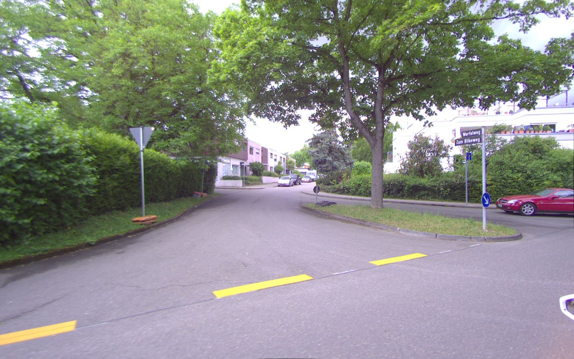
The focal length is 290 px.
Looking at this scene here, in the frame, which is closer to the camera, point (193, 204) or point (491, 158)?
point (193, 204)

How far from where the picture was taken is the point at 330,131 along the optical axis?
29215 mm

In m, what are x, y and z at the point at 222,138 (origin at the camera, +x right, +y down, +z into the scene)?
(-4.30, -2.69, 19.08)

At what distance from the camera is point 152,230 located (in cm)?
851

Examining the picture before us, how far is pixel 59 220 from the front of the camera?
710 cm

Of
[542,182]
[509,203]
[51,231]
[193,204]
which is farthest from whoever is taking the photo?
[542,182]

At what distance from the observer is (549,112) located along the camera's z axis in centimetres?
2797

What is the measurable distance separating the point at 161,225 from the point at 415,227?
7.82 metres

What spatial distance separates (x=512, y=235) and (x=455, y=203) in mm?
9916

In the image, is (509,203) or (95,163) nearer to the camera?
(95,163)

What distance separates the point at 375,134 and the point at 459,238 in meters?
5.68

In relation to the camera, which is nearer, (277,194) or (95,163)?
(95,163)

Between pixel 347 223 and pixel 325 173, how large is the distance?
1718 centimetres

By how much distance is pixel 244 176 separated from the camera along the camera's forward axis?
40414mm

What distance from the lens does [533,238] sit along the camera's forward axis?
25.0ft

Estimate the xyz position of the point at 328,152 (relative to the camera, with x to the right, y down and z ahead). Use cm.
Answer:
(388, -276, 2909)

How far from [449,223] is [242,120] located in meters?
18.2

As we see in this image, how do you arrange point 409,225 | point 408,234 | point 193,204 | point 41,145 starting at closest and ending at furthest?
1. point 41,145
2. point 408,234
3. point 409,225
4. point 193,204

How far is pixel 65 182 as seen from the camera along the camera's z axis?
6.67 m

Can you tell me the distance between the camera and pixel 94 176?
8308 millimetres

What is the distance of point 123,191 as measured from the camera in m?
10.1

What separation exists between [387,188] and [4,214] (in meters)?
20.6

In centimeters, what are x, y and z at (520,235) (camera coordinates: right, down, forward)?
(641, 143, 814)
